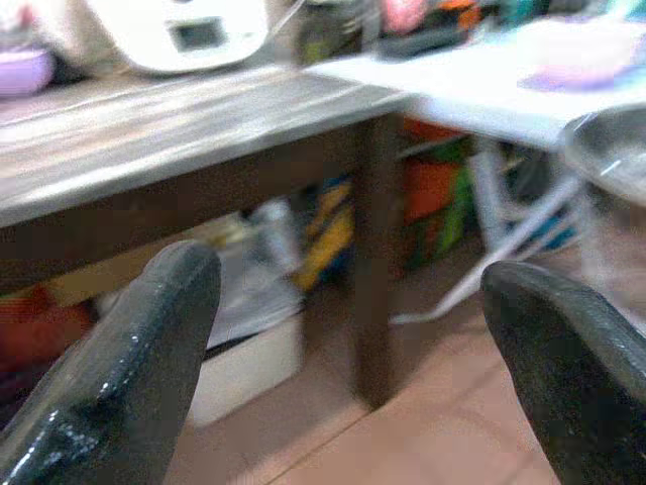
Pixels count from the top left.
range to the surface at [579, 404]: 7 centimetres
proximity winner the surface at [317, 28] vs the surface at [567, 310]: The surface at [567, 310]
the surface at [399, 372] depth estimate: 102 centimetres
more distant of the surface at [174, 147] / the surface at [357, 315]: The surface at [357, 315]
